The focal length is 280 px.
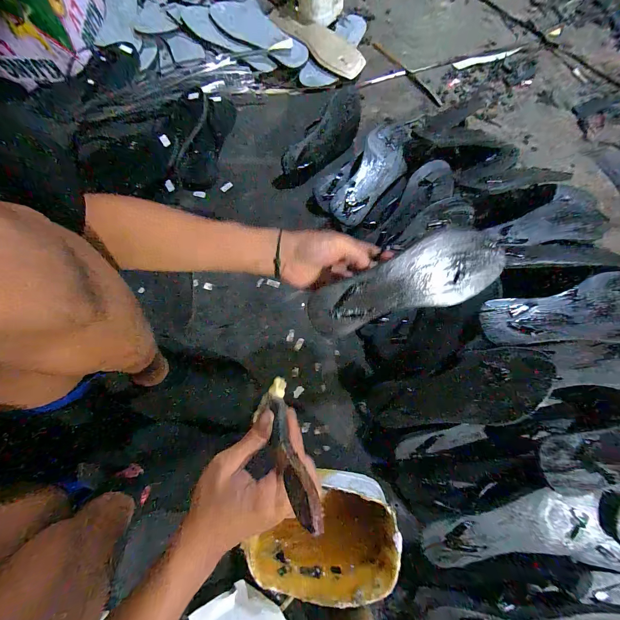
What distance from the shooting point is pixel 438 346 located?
450 mm

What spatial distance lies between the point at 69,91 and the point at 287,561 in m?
0.963

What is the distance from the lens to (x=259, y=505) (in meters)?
0.247

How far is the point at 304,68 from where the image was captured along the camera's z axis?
25.86 inches

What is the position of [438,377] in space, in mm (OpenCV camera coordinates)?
(198, 104, 438)

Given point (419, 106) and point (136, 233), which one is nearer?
point (136, 233)

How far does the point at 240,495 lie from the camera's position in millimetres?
249

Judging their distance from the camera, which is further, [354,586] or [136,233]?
[354,586]

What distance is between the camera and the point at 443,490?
395 millimetres

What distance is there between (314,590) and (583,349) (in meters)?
0.466

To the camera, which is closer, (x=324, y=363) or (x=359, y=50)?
(x=324, y=363)

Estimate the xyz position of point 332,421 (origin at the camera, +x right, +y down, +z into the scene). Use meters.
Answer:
(0.037, 0.187, 0.477)

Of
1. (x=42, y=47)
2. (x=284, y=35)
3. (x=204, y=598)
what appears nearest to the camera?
(x=204, y=598)

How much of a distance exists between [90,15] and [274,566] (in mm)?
1123

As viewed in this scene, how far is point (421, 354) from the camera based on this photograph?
0.460 metres

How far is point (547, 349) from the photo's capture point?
14.76 inches

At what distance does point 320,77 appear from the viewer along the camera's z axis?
2.153 ft

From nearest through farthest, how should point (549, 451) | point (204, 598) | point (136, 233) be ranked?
point (136, 233), point (549, 451), point (204, 598)

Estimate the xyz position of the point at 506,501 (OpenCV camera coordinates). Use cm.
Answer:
(25.1, 24.4, 36.2)

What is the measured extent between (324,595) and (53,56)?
41.42 inches

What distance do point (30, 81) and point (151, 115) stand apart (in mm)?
271

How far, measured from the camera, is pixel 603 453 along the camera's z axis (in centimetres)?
34.2

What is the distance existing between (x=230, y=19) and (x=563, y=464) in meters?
1.089
